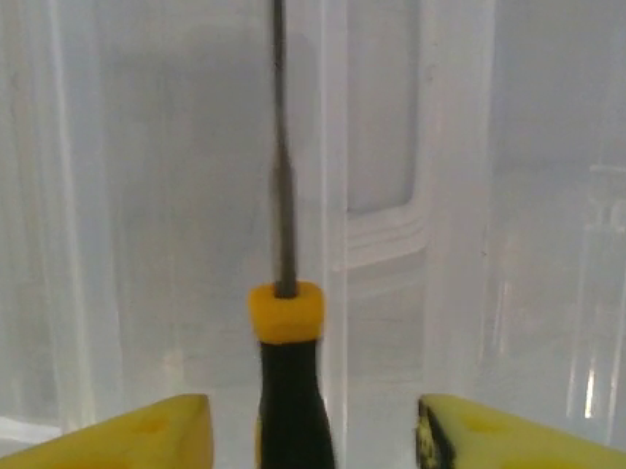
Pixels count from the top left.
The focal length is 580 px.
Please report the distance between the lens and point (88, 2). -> 18.4 cm.
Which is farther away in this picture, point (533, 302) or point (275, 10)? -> Point (533, 302).
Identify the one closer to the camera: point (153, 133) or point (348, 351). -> Point (153, 133).
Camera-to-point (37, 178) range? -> 19.4 cm.
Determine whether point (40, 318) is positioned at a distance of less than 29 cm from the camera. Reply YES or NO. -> YES.
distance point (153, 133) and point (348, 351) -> 11.2 cm.
